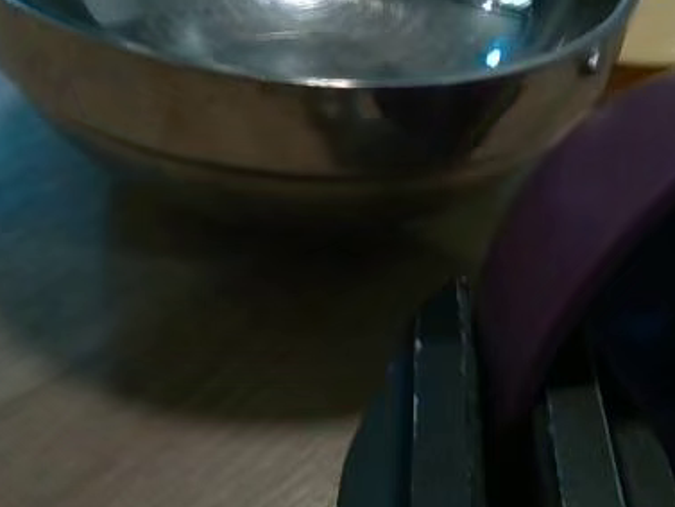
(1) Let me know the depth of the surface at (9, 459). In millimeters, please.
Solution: About 140 millimeters from the camera.
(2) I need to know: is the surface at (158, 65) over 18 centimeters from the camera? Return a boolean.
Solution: False
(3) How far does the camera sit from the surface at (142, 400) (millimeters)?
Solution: It's 151 millimeters away.
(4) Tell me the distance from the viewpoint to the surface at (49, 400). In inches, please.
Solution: Maybe 5.9 inches.
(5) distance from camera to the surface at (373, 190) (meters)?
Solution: Around 0.142 meters.
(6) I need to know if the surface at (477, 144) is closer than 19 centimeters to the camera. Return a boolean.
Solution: True
